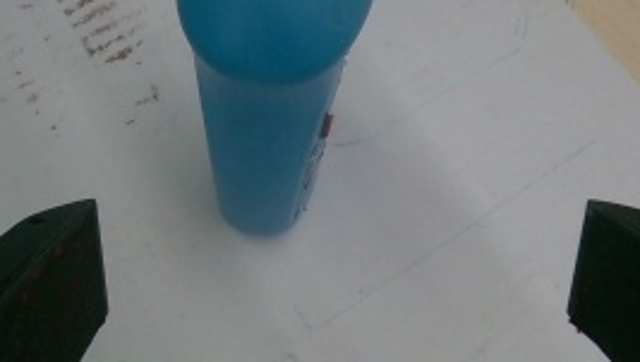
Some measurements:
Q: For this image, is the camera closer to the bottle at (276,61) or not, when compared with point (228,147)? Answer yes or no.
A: yes
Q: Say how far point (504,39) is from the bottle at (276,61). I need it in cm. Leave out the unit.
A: 25.1
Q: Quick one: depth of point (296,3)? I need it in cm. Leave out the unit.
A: 12.3
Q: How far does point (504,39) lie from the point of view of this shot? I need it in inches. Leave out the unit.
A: 13.3
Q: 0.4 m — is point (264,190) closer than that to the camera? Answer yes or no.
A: yes
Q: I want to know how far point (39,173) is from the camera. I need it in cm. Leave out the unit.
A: 26.9
